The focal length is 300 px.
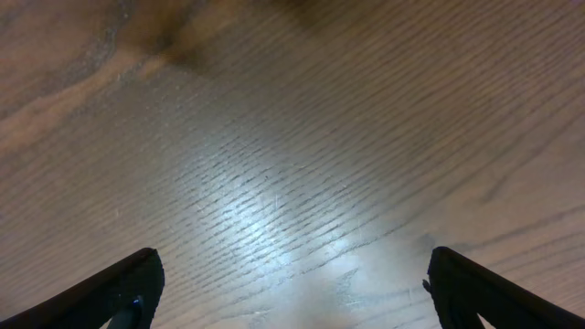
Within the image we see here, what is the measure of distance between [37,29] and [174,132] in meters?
0.078

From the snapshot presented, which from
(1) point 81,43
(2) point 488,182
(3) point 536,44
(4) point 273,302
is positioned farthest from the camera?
(4) point 273,302

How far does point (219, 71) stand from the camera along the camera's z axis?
15.7 cm

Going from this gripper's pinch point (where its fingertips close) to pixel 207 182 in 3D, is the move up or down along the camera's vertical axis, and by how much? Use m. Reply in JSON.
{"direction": "up", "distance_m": 0.023}

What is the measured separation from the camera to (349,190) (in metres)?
0.190

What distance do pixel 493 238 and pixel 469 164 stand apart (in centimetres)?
6.9

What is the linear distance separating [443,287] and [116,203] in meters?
0.177

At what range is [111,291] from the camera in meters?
0.073

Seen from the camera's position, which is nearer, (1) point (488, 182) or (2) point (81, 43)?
(2) point (81, 43)

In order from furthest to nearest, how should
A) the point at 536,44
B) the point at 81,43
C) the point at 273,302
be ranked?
the point at 273,302 → the point at 536,44 → the point at 81,43

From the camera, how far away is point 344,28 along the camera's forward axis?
0.155 metres

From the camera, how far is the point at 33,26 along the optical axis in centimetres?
14.2

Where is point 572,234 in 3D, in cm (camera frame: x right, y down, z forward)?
(21.3, 5.4, 22.2)

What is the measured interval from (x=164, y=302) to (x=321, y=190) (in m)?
0.138

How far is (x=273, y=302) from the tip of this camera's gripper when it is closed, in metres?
0.143

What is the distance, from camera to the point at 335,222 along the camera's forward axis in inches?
7.79

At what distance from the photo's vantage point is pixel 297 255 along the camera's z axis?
0.205 meters

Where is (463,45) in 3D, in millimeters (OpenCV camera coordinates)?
(97, -65, 163)

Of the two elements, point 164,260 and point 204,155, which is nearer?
point 204,155

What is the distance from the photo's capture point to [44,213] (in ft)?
0.581

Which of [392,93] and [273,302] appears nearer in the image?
[392,93]

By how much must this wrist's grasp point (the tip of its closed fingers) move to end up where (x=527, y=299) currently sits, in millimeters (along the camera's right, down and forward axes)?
(51, -6, -33)

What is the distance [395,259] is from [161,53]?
200 millimetres

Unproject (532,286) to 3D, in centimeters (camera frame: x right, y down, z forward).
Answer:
(19.8, 10.1, 23.9)

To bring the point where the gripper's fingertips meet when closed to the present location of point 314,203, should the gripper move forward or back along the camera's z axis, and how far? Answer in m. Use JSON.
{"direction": "forward", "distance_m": 0.096}

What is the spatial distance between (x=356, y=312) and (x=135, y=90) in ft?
0.714

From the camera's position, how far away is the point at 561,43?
16.8cm
